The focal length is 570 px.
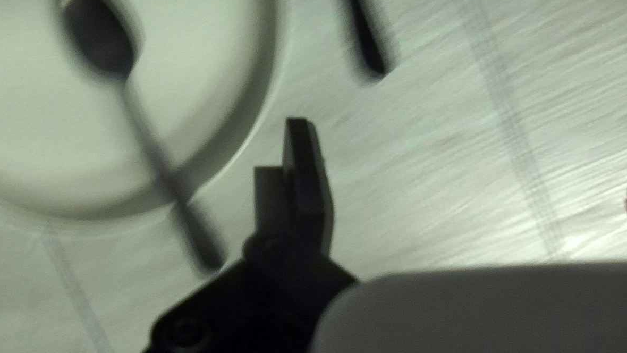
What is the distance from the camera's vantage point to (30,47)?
34.1 cm

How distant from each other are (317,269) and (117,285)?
316 mm

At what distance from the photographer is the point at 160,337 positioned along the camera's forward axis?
0.326 feet

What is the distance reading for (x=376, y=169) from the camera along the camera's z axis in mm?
379

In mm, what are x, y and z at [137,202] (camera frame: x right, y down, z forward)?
(-113, 17, 361)

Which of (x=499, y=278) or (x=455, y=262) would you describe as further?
(x=455, y=262)

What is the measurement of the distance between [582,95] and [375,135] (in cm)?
13.0

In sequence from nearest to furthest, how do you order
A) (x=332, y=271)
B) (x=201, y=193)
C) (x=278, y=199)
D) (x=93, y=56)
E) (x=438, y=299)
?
1. (x=438, y=299)
2. (x=332, y=271)
3. (x=278, y=199)
4. (x=93, y=56)
5. (x=201, y=193)

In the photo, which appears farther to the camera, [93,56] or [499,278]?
[93,56]

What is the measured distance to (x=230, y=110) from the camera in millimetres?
360

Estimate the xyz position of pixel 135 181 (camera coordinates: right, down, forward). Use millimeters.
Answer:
(-117, 3, 367)

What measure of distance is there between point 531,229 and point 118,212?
0.880 ft

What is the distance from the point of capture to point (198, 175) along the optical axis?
0.356 meters

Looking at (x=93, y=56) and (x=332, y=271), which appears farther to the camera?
(x=93, y=56)

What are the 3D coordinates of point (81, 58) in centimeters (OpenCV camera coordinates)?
(-14.7, -7.5, 34.6)

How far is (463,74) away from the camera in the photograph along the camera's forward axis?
1.207 feet

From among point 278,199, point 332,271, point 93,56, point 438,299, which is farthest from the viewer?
point 93,56

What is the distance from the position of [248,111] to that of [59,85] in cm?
12.4

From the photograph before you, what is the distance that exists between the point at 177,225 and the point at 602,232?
0.914ft

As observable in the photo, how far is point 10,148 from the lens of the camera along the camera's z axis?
0.355 metres

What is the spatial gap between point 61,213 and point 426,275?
32.1 centimetres

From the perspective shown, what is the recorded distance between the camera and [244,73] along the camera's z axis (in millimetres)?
355

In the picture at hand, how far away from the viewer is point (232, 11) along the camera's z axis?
346 mm
